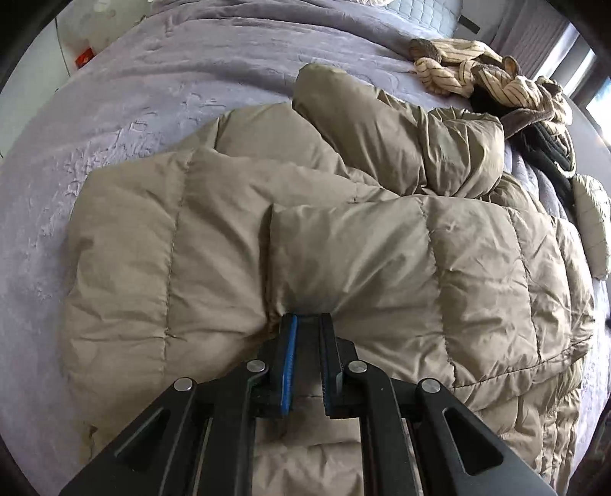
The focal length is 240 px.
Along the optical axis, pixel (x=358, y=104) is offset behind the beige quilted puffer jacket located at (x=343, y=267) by 3.4 cm.
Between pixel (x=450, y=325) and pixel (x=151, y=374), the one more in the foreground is pixel (x=151, y=374).
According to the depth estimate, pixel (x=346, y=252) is 11.1 cm from the camera.
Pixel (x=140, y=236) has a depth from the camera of 9.2 cm.
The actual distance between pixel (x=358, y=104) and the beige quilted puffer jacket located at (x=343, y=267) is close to 12.6 cm.
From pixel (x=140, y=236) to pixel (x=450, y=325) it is 16.8 cm.
